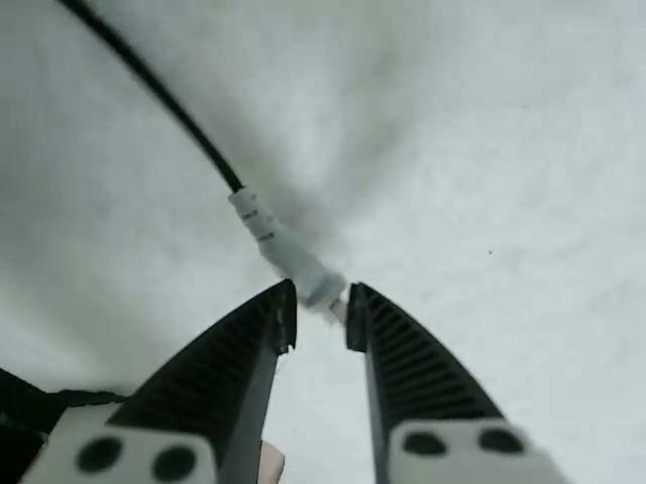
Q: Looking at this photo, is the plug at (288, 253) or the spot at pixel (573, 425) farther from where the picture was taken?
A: the spot at pixel (573, 425)
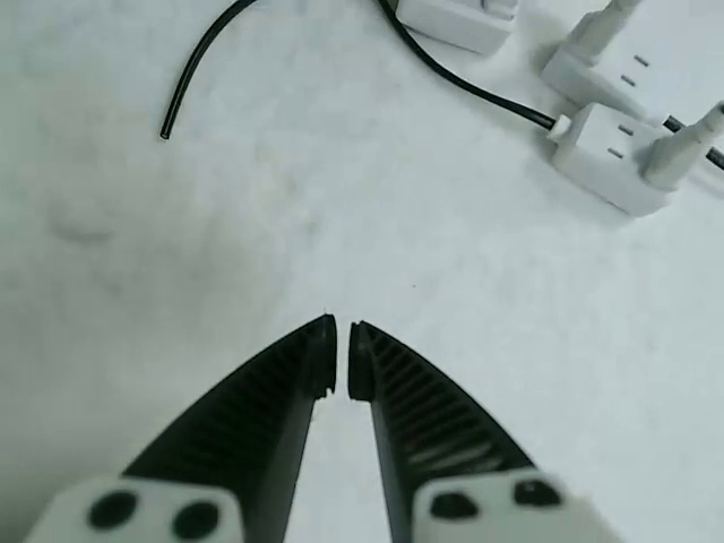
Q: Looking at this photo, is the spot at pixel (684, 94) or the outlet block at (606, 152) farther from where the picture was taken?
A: the spot at pixel (684, 94)
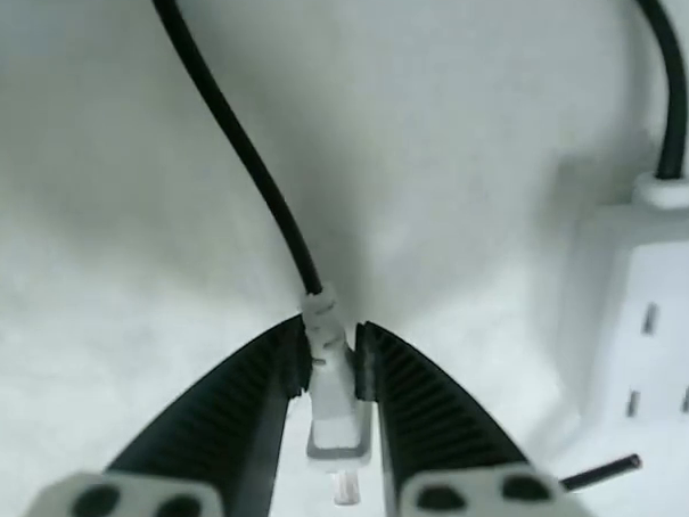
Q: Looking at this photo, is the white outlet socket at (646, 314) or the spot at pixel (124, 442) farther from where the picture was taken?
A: the spot at pixel (124, 442)
